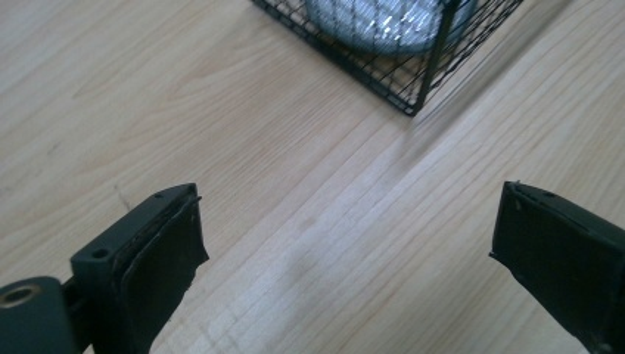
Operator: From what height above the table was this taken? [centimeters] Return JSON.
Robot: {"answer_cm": 16.6}
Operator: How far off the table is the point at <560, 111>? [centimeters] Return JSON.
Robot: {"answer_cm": 0.0}
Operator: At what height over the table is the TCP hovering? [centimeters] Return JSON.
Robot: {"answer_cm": 5.6}
